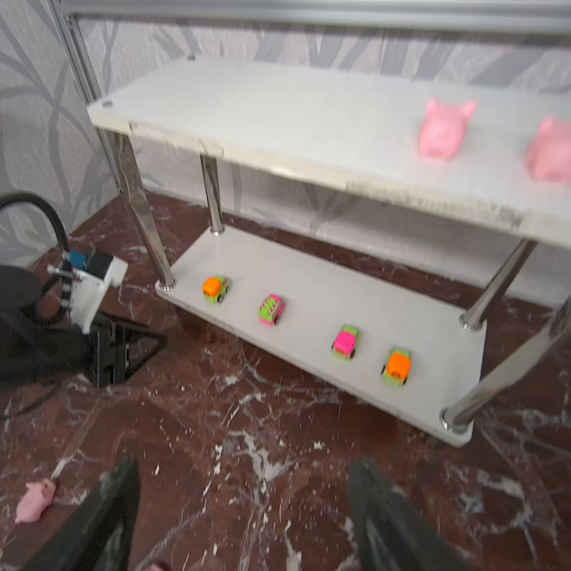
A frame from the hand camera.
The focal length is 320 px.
> Does the left side of the frame lie nearer to the pale-pink plastic pig located at 564,147 than the right side does?
[A] no
[B] yes
A
> Scanning the image column by column from left to right, which do you reach first, the pink pig located at 40,490 or the top tier located at 326,127?
[A] the pink pig
[B] the top tier
A
> To tow the pink pig located at 40,490 over to the top tier located at 326,127, which way should the robot drag it, right or left?
[A] right
[B] left
A
> A curtain is lowered over the photo from its top edge. Which of the pink pig located at 40,490 or the pale-pink plastic pig located at 564,147 gets covered first?
[A] the pink pig
[B] the pale-pink plastic pig
B
